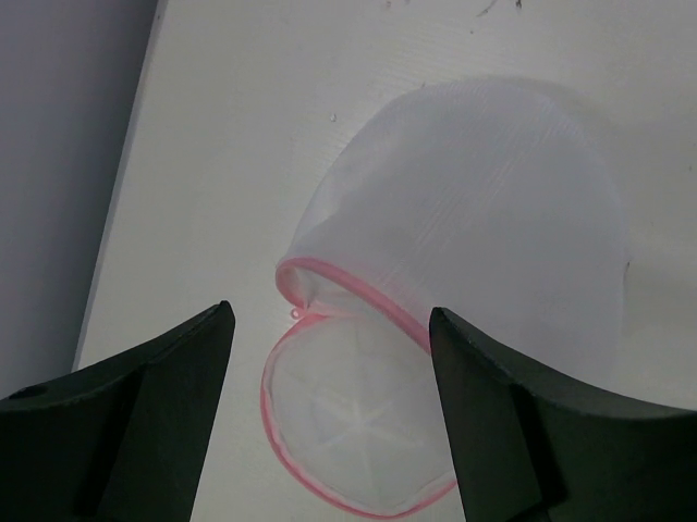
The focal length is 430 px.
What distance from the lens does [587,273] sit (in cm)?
26.9

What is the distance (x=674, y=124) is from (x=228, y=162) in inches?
11.62

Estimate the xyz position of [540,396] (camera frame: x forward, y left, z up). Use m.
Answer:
(0.073, -0.034, -0.023)

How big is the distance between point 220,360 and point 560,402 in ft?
0.335

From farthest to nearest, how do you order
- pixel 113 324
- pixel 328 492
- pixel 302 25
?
pixel 113 324 → pixel 328 492 → pixel 302 25

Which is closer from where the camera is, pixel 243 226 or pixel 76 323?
pixel 243 226

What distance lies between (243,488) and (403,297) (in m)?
0.210

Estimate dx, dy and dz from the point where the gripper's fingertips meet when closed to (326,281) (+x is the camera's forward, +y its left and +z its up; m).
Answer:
(0.161, 0.009, 0.005)

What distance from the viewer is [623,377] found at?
27.0 cm

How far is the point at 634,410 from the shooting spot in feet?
0.204

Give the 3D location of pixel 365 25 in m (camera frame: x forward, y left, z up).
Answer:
(0.290, -0.013, 0.164)

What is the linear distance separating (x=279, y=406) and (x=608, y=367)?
0.232 m

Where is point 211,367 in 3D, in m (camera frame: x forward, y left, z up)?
(0.128, 0.041, -0.031)

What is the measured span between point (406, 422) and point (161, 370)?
0.243 metres

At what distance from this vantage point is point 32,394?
74 mm

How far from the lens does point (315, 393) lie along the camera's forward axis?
12.64 inches

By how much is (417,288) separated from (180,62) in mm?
251

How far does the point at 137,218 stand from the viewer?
0.350m

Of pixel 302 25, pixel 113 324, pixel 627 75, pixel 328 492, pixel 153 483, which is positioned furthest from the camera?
pixel 113 324

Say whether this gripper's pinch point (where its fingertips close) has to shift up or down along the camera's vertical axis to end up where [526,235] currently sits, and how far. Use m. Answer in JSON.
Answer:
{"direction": "up", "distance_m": 0.036}

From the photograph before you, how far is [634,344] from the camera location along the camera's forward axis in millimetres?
266

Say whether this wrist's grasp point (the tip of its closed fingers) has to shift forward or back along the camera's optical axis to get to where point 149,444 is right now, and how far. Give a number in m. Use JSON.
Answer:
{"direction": "back", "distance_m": 0.060}

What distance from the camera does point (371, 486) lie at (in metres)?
0.317

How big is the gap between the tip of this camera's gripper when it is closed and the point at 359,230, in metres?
0.161

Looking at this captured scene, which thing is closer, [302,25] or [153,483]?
[153,483]

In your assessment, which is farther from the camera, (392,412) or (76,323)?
(76,323)

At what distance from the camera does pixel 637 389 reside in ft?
0.881
